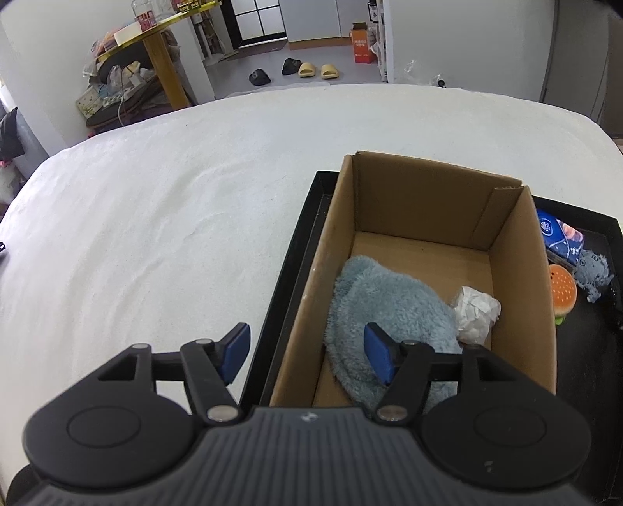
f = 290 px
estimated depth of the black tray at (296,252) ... 29 centimeters
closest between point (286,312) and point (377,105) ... point (286,312)
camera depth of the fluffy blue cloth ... 18 centimeters
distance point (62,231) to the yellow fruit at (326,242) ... not in the image
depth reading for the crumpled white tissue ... 20 centimeters
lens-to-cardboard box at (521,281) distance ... 18 centimeters
